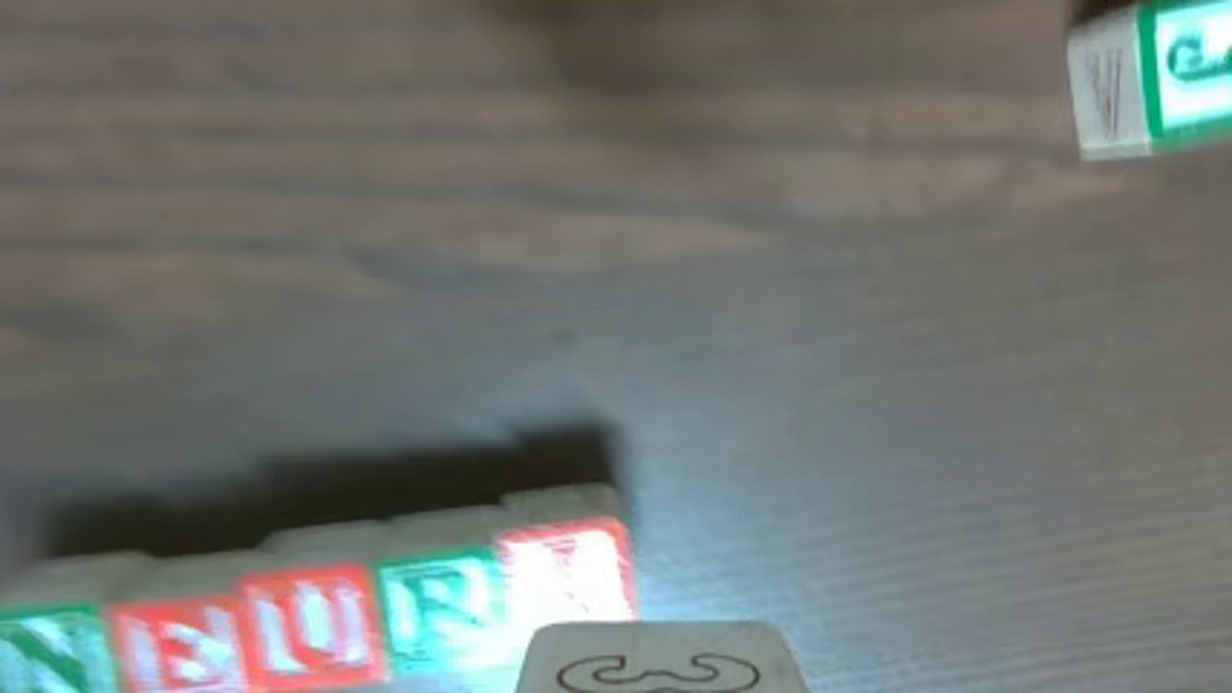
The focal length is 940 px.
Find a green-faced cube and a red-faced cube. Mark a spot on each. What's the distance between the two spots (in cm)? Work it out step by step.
Green-faced cube: at (1167, 62), depth ≈ 21.0 cm
Red-faced cube: at (313, 604), depth ≈ 21.8 cm
Difference in the image plane ≈ 23.1 cm
Depth difference = 21.8 - 21.0 = 0.8 cm
Distance = sqrt(difference in the image plane^2 + depth difference^2) = sqrt(23.1^2 + 0.8^2) = 23.1 cm
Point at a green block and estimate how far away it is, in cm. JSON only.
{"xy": [44, 645], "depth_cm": 21.4}
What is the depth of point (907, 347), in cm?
25.0
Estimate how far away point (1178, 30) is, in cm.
20.8
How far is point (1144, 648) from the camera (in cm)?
27.7
